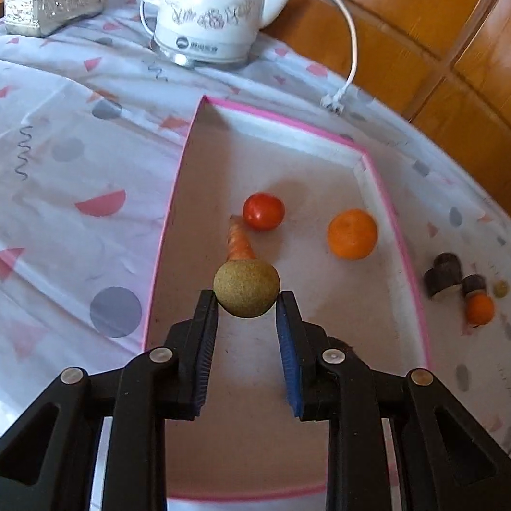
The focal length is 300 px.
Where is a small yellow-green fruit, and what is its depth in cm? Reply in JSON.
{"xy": [246, 286], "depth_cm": 11.1}
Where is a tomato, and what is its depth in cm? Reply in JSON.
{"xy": [262, 210], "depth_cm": 20.3}
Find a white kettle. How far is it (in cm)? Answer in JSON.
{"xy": [214, 5], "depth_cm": 28.7}
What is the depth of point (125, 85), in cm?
27.6
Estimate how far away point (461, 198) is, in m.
0.361
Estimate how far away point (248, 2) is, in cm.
29.6
